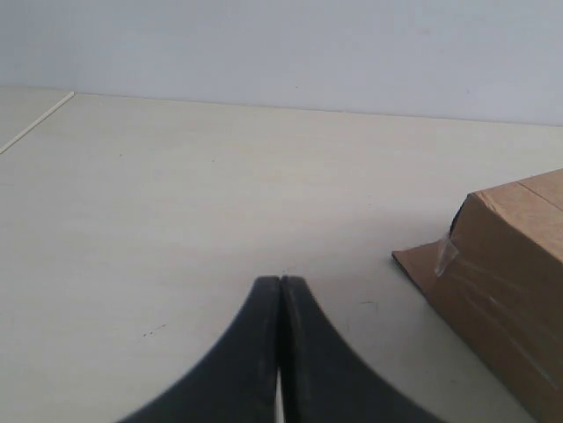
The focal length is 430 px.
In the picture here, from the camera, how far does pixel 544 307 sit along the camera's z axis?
0.253 metres

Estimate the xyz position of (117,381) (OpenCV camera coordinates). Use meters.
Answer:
(-0.105, 0.122, 0.282)

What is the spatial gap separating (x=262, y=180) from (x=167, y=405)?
0.428 metres

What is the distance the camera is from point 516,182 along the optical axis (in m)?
0.307

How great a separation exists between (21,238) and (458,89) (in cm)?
58.4

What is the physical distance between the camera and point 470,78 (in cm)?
62.8

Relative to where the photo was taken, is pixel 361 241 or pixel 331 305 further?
pixel 361 241

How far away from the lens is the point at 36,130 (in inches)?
22.08

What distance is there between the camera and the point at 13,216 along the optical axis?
415 millimetres

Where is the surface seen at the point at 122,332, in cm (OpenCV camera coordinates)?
(-11.3, 10.1, 31.3)

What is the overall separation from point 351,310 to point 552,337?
133mm

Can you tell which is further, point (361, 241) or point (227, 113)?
point (227, 113)

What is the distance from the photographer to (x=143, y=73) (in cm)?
63.8

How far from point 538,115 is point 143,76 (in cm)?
59.4

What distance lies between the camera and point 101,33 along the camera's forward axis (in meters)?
0.602

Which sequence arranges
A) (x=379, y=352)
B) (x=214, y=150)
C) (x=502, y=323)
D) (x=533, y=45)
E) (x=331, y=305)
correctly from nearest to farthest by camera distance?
(x=502, y=323), (x=379, y=352), (x=331, y=305), (x=214, y=150), (x=533, y=45)

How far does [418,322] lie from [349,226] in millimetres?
121

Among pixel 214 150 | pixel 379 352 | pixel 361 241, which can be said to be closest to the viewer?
pixel 379 352

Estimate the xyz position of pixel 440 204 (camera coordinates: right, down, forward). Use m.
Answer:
(0.172, 0.014, 0.465)

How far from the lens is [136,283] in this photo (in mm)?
352

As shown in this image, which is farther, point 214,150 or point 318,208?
point 214,150

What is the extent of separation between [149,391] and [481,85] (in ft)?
1.933

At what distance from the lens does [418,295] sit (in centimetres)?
35.3
